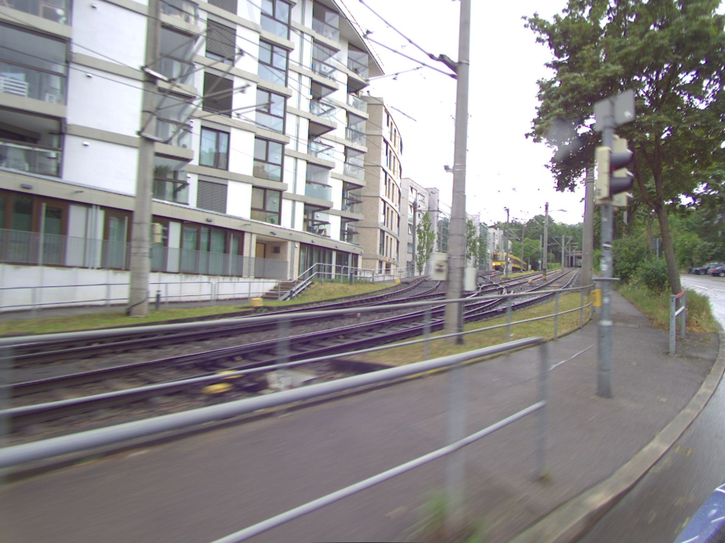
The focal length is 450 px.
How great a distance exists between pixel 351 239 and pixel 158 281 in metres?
21.4

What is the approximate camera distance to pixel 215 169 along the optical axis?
24.5m

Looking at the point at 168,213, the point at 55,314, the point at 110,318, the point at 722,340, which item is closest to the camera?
the point at 722,340

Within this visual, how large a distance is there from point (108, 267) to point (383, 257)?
2995 cm

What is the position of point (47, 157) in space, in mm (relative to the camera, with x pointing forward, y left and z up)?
(18227, 12675, 4404)

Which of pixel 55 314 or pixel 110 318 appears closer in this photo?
pixel 110 318

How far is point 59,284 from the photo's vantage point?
47.6 feet

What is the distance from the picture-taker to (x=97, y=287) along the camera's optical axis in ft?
51.0

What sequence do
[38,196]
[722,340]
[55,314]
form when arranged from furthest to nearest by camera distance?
1. [38,196]
2. [55,314]
3. [722,340]

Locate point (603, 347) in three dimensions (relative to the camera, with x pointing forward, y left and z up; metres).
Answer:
(7.70, -4.16, -1.27)

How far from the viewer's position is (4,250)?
1334 cm

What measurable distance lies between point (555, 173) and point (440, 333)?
7.11 m

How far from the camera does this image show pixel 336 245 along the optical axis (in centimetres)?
3347

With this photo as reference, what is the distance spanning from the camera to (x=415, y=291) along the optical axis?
2637 cm

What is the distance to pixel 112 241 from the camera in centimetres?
1589

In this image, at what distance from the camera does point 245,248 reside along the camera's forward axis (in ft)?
80.2

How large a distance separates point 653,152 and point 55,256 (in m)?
18.7

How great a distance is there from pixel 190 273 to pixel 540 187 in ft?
58.2

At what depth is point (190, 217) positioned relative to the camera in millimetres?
21132

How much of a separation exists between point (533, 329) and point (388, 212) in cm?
3698

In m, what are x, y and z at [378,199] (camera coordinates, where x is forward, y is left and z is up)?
(42.41, -1.50, 6.55)

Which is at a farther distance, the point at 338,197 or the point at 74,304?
the point at 338,197

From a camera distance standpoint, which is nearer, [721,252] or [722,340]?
[722,340]
